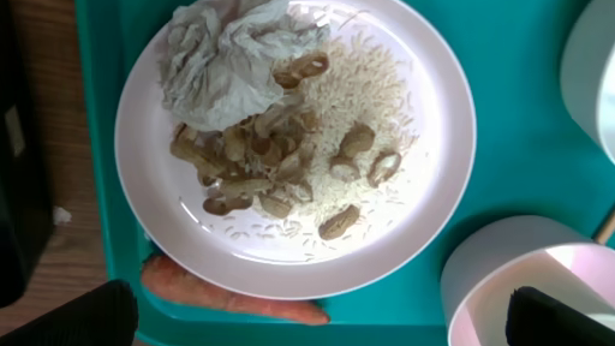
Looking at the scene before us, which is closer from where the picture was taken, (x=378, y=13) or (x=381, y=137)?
(x=378, y=13)

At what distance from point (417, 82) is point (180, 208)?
0.15 m

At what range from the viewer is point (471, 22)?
0.20m

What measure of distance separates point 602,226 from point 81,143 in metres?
0.34

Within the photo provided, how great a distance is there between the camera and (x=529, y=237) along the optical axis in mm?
225

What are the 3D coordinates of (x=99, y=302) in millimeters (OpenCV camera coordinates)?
(-43, 27, 83)

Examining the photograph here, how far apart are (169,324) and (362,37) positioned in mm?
227

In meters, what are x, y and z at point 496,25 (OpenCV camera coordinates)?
(0.099, -0.077, 0.198)

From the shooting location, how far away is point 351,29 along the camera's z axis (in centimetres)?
18.2

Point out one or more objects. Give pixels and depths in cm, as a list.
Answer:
- peanut shells (263, 155): 18.8 cm
- crumpled foil (227, 47): 16.0 cm

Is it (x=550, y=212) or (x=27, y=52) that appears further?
(x=550, y=212)

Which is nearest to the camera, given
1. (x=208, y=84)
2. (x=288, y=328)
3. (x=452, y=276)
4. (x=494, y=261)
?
(x=208, y=84)

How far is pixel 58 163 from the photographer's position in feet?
0.72

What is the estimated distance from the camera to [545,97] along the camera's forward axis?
0.716ft

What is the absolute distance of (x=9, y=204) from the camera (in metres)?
0.18

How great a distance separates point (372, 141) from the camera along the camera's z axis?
196mm

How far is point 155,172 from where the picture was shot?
211mm

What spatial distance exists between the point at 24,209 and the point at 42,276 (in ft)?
0.27
